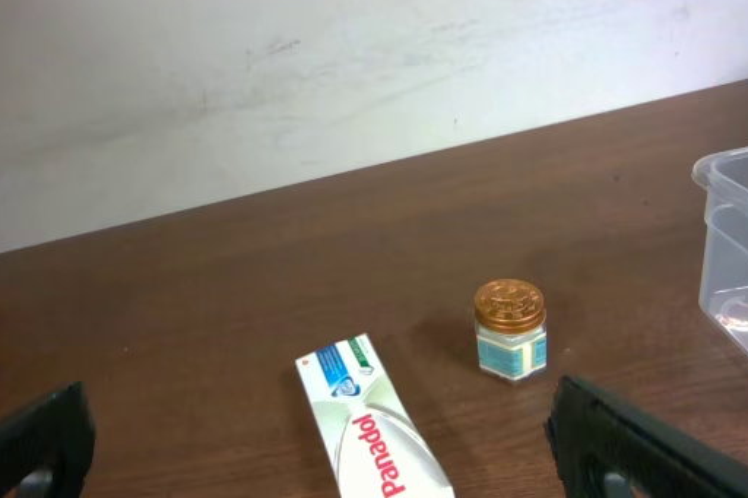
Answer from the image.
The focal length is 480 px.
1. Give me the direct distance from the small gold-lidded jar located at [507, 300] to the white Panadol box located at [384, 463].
11.6 centimeters
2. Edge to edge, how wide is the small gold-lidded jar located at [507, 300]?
I'd put it at 3.9 centimeters.
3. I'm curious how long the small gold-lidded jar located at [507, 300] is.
That's around 6.0 centimeters.
